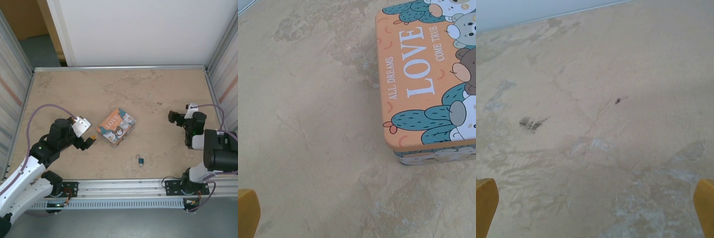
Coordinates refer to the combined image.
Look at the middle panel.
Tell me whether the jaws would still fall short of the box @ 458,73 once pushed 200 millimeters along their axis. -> Nope
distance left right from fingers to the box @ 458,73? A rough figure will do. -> Right: 8 centimeters
